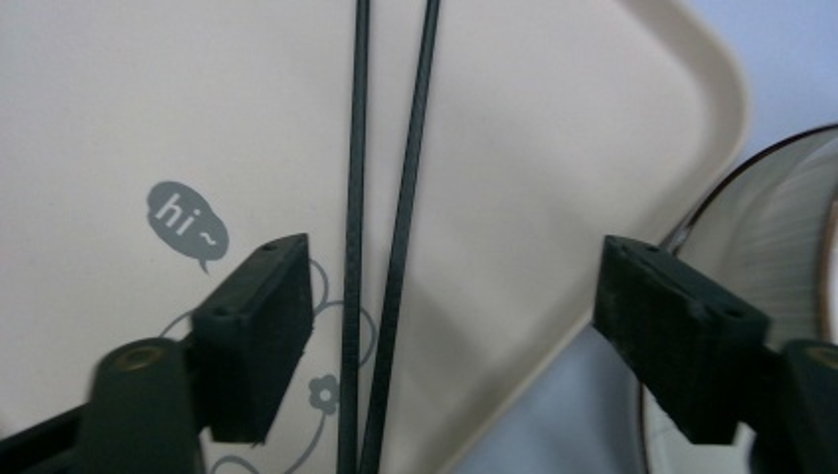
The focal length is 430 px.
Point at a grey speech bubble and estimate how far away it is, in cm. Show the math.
Location: (186, 226)
Endpoints: (152, 189), (221, 257)
Apparent span = sqrt((221 - 152)^2 + (257 - 189)^2) = 97 px
Actual span: about 3.3 cm
Distance = focal length * actual span / apparent span = 430 * 3.3 / 97 = 14.6 cm
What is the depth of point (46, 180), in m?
0.140
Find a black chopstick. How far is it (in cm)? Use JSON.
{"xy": [376, 417], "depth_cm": 13.7}
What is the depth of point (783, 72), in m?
0.171
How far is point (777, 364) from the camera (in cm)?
6.5
